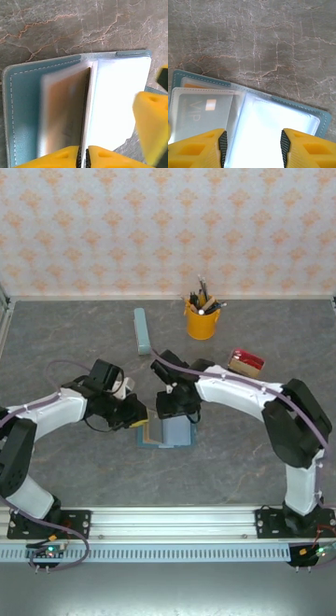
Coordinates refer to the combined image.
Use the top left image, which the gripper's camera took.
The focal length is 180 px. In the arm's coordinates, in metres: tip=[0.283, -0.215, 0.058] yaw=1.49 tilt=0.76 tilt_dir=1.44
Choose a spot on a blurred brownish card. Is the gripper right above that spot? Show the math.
Blurred brownish card: at (62, 109)
Going straight down, the gripper lands at: (43, 120)
Gap right in the image ~ 0.016 m
Gap up in the image ~ 0.000 m
Image right, in the arm's axes = (cos(yaw), sin(yaw)) = (cos(1.49), sin(1.49)) = (0.081, 0.997)
Image up, in the arm's axes = (-sin(yaw), cos(yaw)) = (-0.997, 0.081)
Move = gap right * image right + gap up * image up = 0.016 * (0.081, 0.997) + 0.000 * (-0.997, 0.081) = (0.001, 0.016) m
Target = tip + move = (0.283, -0.215) + (0.001, 0.016) = (0.284, -0.199) m
Length of the move = sqrt(0.001**2 + 0.016**2) = 0.016 m
Lined up (within 0.02 m)? 0.016 < 0.02, so yes
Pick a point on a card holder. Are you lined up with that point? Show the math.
Card holder: at (20, 109)
Going straight down, the gripper lands at: (43, 120)
Gap right in the image ~ -0.012 m
Gap up in the image ~ 0.014 m
Image right, in the arm's axes = (cos(yaw), sin(yaw)) = (cos(1.49), sin(1.49)) = (0.081, 0.997)
Image up, in the arm's axes = (-sin(yaw), cos(yaw)) = (-0.997, 0.081)
Move = gap right * image right + gap up * image up = -0.012 * (0.081, 0.997) + 0.014 * (-0.997, 0.081) = (-0.015, -0.011) m
Target = tip + move = (0.283, -0.215) + (-0.015, -0.011) = (0.268, -0.226) m
Length of the move = sqrt((-0.015)**2 + (-0.011)**2) = 0.019 m
Lined up (within 0.02 m)? 0.019 < 0.02, so yes
